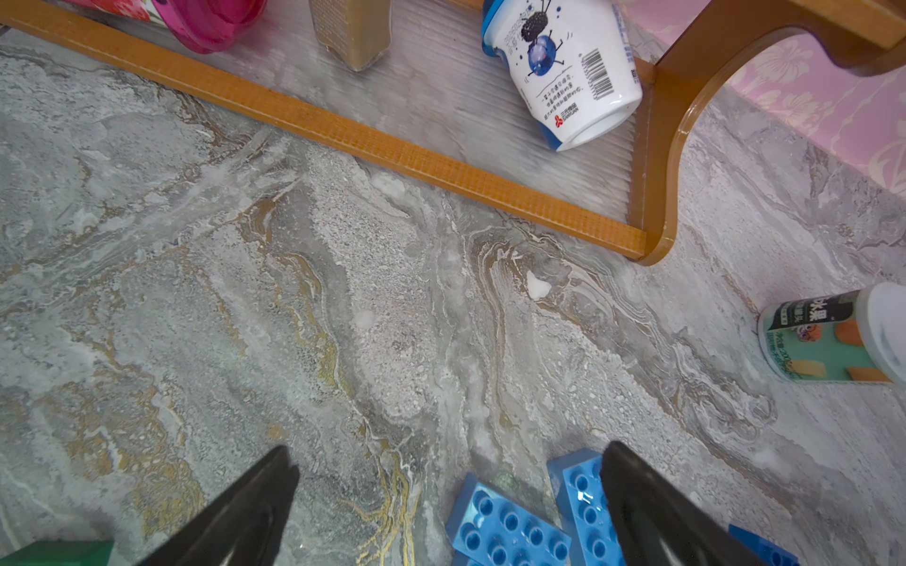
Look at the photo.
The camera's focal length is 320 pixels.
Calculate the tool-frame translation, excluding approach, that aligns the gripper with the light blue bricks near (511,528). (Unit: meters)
right: 0.033 m, down: 0.102 m
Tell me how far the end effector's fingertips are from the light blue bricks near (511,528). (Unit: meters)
0.112 m
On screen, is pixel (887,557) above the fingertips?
no
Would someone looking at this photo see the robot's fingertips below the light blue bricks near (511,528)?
no
